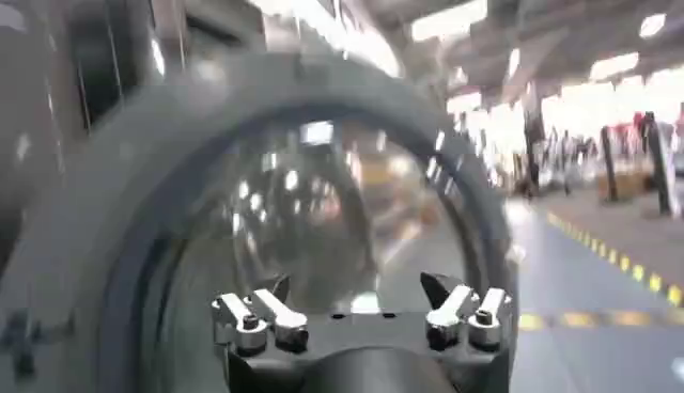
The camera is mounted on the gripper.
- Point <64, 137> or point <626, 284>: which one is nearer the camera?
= point <64, 137>
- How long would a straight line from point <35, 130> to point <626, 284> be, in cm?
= 240.0
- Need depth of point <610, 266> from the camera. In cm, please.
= 220.0
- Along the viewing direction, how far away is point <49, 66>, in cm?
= 32.5
